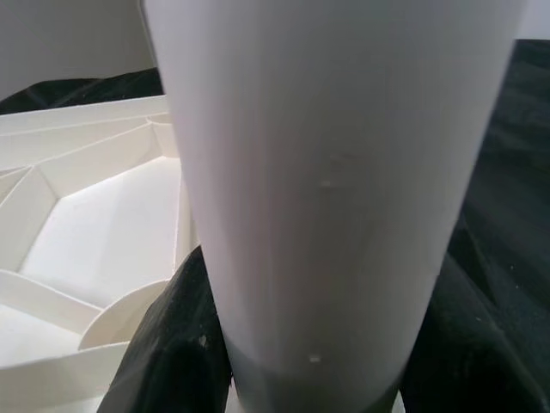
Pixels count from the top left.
> How far away does pixel (333,356) sit from the point where this was shot? Tell me briefly.
54mm from the camera.
> does pixel (24,114) exceed 600mm in distance from the camera
Yes or no?
no
> How far is pixel (133,158) from me, looking through this camera? Answer in a sentence.
I'd estimate 266mm.
> Give me the direct distance from pixel (53,136) to pixel (114,393). Answer in a sentence.
I get 248mm.
> Looking at this photo, would you say pixel (53,136) is nearer to the camera than pixel (114,393)? Yes or no?
no
> Next, the distance between pixel (333,356) and pixel (138,169). Tell me briefly.
Just about 247mm.
> Find the depth of pixel (40,181). Answer in a sentence.
It's roughly 238mm from the lens.
